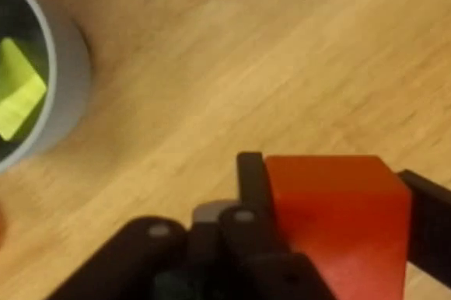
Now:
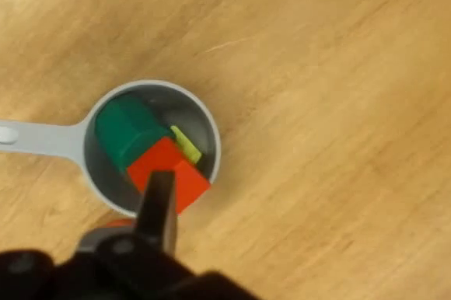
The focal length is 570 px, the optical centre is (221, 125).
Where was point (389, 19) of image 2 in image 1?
out of view
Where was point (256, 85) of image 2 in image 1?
out of view
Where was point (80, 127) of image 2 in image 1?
out of view
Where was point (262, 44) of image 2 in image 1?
out of view
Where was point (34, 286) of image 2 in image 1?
on the gripper
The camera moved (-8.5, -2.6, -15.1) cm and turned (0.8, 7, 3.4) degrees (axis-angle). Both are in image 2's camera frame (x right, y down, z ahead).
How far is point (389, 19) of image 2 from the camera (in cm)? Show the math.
Same point in image 1: out of view, so can't triangulate
Depth ≈ 40.2 cm
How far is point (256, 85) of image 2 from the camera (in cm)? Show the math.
Same point in image 1: out of view, so can't triangulate
Depth ≈ 40.5 cm
